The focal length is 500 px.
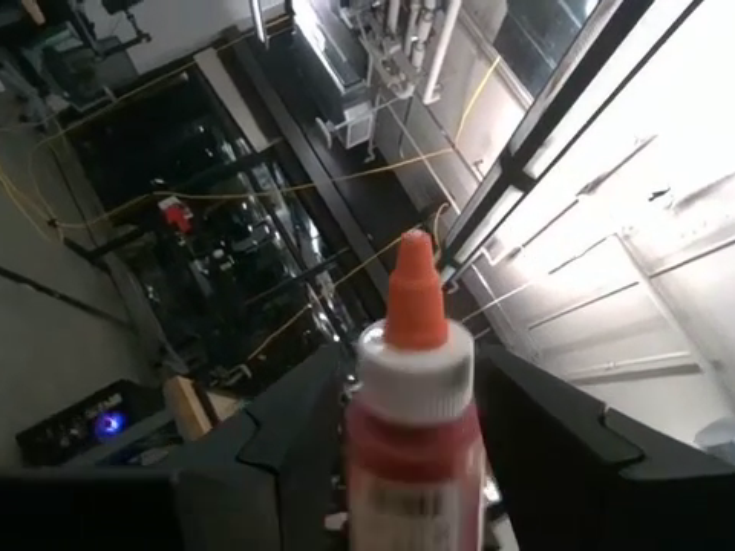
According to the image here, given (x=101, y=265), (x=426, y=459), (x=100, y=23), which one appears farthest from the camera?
(x=101, y=265)

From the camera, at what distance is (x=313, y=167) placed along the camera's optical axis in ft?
16.397

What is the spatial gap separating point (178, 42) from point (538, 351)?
14.531 ft

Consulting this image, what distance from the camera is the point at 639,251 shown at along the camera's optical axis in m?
2.629

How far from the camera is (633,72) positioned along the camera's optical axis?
1432 millimetres

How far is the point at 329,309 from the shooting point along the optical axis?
4746mm

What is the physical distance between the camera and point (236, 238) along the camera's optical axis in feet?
15.802

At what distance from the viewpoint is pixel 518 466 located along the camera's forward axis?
8.3 centimetres

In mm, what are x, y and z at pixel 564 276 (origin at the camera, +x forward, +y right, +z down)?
(3326, 1322, 6)

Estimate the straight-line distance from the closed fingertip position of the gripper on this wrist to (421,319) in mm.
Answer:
11

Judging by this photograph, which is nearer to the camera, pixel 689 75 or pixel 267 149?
pixel 689 75

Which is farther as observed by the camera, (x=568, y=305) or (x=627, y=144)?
(x=568, y=305)

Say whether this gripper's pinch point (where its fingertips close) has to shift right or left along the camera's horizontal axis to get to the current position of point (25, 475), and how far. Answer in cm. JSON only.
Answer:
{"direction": "left", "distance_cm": 3.4}

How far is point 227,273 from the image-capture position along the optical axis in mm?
4764

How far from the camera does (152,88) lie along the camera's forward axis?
16.911ft

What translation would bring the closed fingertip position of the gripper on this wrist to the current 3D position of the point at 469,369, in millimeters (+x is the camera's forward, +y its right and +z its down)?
(5, 13, 2)

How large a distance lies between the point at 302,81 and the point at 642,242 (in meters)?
3.815

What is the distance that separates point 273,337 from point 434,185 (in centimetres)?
205.5

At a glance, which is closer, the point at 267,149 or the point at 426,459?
the point at 426,459

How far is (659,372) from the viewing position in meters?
2.834

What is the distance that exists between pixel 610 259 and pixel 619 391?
3.254 ft

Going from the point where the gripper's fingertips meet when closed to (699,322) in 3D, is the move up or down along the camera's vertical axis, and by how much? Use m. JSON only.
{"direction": "down", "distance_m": 0.208}

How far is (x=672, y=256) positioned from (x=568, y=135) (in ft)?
3.456

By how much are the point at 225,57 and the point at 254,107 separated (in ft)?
2.120

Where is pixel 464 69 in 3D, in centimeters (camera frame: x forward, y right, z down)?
(344.2, 67.4, -142.7)

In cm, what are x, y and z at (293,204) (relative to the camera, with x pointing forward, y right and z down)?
(494.4, -73.7, -70.6)

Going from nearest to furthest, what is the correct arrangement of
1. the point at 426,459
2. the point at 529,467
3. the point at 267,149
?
1. the point at 529,467
2. the point at 426,459
3. the point at 267,149
